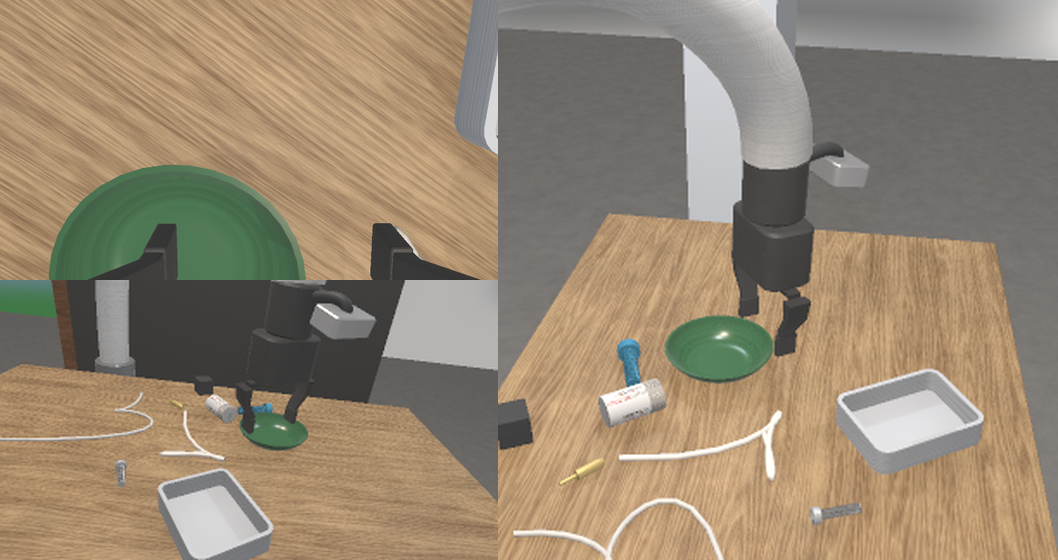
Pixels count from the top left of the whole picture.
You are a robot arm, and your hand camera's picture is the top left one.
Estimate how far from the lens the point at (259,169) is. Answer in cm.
~22.6cm.

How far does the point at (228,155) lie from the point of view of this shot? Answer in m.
~0.224m.

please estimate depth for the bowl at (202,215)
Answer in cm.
~22.7cm.

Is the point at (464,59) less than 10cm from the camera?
No.

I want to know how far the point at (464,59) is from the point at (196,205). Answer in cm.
~14.8cm.

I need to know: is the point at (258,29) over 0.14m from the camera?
Yes.

